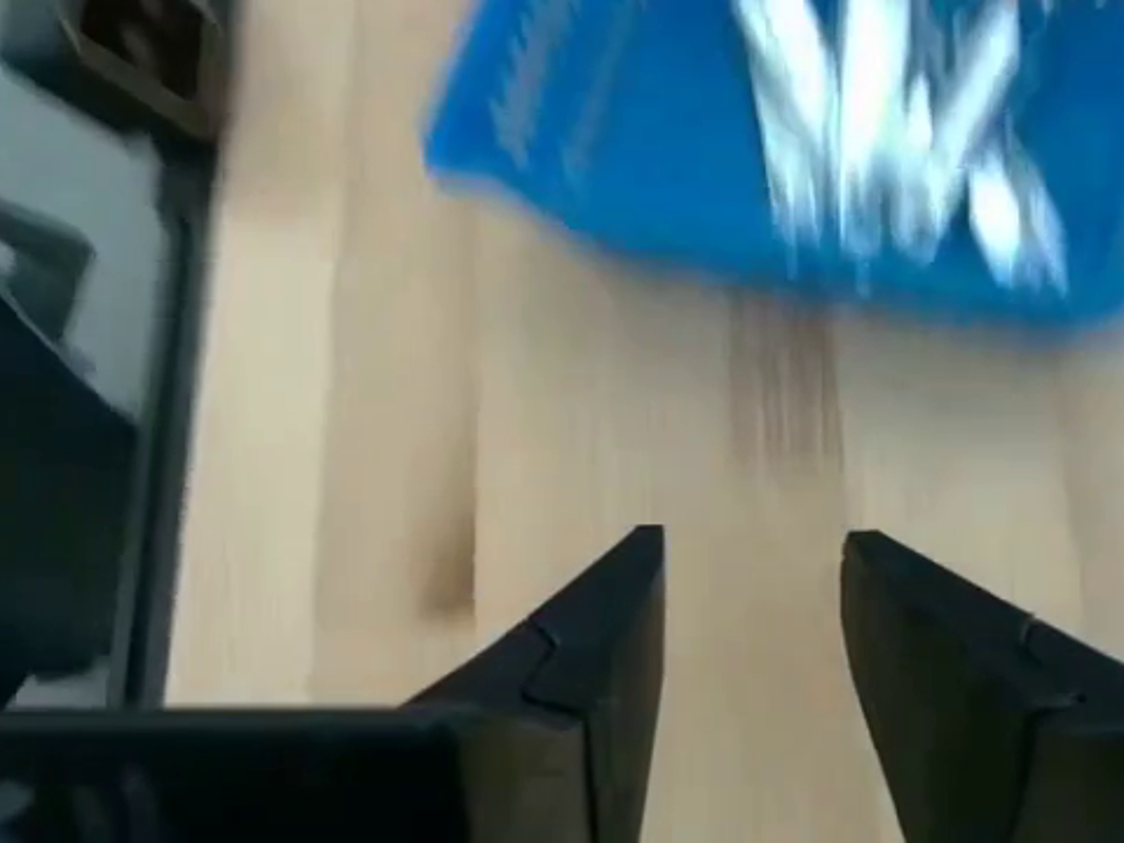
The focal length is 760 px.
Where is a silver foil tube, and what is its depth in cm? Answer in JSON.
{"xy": [883, 83], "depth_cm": 18.0}
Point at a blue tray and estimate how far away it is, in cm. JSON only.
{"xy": [595, 113], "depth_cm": 20.1}
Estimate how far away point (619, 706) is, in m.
0.069
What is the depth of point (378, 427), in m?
0.210
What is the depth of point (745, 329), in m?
0.192
